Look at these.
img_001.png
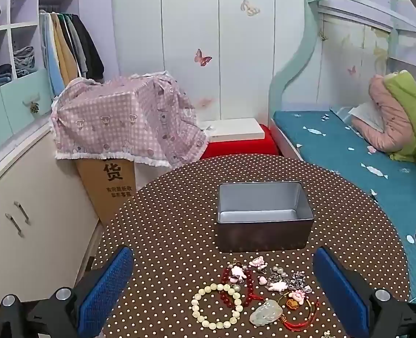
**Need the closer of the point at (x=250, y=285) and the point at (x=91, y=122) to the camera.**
The point at (x=250, y=285).

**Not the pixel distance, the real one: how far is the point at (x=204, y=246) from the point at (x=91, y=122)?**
0.895 m.

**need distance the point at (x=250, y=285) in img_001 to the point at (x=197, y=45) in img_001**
1.561 m.

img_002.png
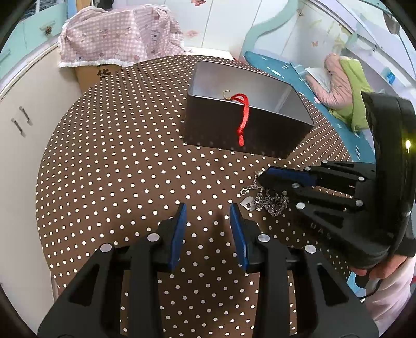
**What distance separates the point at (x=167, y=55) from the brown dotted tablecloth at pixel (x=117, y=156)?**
1.150 m.

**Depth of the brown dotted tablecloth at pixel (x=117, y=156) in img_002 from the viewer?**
0.163 m.

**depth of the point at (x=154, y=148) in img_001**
0.968 m.

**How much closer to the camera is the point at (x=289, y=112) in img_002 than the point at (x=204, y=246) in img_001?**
0.148 m.

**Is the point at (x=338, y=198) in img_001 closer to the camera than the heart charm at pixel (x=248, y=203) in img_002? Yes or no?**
No.

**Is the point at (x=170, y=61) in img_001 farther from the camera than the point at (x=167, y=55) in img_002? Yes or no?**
Yes.

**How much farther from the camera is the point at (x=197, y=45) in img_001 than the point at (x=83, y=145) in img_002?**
1.265 m.

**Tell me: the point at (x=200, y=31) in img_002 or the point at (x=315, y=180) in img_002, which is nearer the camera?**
The point at (x=315, y=180) in img_002.

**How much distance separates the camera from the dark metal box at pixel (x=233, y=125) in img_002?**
0.158 m.

